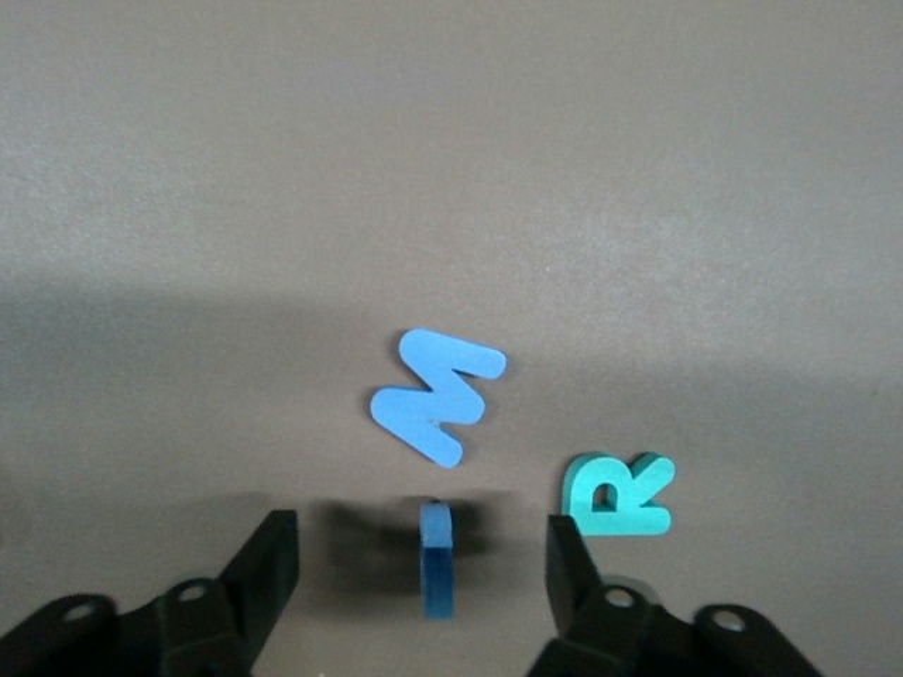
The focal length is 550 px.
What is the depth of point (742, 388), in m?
0.181
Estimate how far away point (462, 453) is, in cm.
16.4
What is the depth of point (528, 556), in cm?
17.6
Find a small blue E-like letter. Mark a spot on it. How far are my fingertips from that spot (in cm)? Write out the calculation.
Where the fingertips would meet: pixel (421, 551), depth ≈ 16.4 cm
Small blue E-like letter: pixel (409, 412), depth ≈ 16.1 cm
Forward = object depth - fingertip depth = 16.1 - 16.4 = -0.3 cm
Right of the fingertips ≈ -0.3 cm
Down from the fingertips ≈ -4.2 cm
Straight-line distance = √(forward² + right² + down²) = √((-0.3)² + (-0.3)² + (-4.2)²) = 4.2 cm
